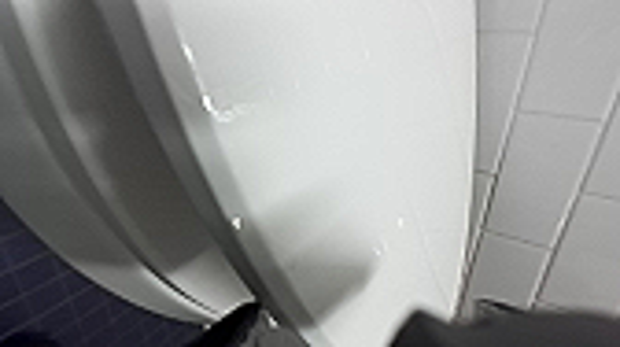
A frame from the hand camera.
1. Guess how far pixel (x=533, y=68) is from the lens.
a. 348 mm
b. 202 mm
a.
2. depth from camera for pixel (x=514, y=16)
a. 81 mm
b. 166 mm
c. 342 mm
d. 39 mm
c.
3. From where the camera is, is pixel (x=555, y=263) the more distant one compared to pixel (x=23, y=311)?
a. No
b. Yes
a.
4. pixel (x=496, y=252) vs pixel (x=518, y=49), which is further away
a. pixel (x=496, y=252)
b. pixel (x=518, y=49)
a.
5. I need to know: is pixel (x=584, y=190) over 200 mm from the camera?
a. No
b. Yes
b.
6. Measure the straight-line distance from pixel (x=518, y=49) to pixel (x=584, y=190).
a. 167 mm
b. 281 mm
a.
